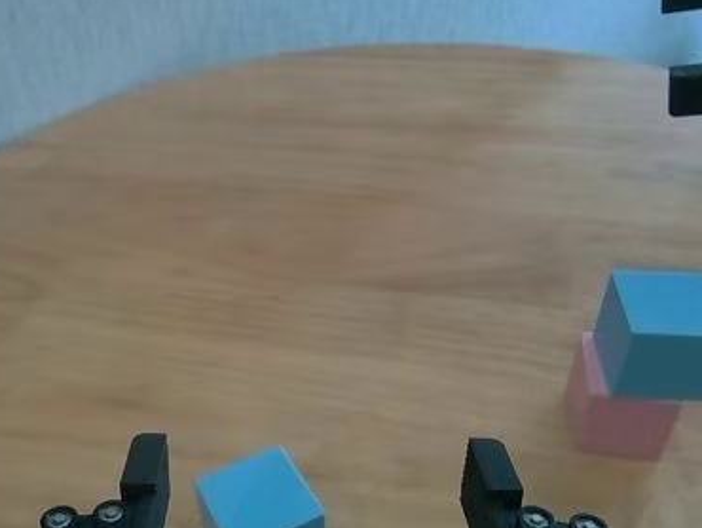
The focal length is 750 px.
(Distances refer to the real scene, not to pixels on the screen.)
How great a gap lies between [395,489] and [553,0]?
948mm

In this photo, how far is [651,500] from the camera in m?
0.259

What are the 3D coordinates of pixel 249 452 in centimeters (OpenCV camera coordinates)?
(-3.7, 6.9, 27.0)

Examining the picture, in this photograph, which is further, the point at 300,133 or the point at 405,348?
the point at 300,133

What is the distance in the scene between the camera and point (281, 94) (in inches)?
20.37

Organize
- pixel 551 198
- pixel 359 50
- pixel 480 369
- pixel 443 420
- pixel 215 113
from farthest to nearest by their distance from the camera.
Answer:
pixel 359 50
pixel 215 113
pixel 551 198
pixel 480 369
pixel 443 420

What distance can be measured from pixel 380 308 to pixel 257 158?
6.08 inches

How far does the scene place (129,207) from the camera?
40.1 cm

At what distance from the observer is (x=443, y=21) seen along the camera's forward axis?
33.29 inches

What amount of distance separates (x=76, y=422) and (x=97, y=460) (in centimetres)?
2.2

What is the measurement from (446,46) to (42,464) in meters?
0.438

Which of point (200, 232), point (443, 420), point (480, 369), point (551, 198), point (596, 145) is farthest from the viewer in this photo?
point (596, 145)

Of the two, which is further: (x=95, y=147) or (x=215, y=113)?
(x=215, y=113)

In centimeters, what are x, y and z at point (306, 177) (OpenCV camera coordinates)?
(-2.6, -4.9, 42.7)

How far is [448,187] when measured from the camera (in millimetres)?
419

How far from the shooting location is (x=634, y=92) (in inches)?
20.20

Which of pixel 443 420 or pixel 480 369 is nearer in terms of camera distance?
pixel 443 420

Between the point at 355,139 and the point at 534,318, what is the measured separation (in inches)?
7.13

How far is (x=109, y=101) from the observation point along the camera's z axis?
50.9 cm

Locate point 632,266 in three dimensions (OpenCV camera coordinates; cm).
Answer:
(13.0, 0.1, 36.2)

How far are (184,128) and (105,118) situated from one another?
0.199ft

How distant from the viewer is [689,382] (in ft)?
0.812

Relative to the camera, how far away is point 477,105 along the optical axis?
0.500m
